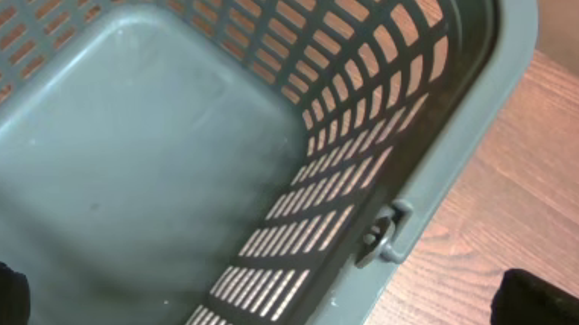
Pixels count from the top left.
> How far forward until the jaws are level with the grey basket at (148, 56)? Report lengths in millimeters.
369
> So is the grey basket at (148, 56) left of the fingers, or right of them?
left
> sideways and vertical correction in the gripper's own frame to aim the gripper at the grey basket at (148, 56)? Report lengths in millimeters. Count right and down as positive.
(-101, 81)
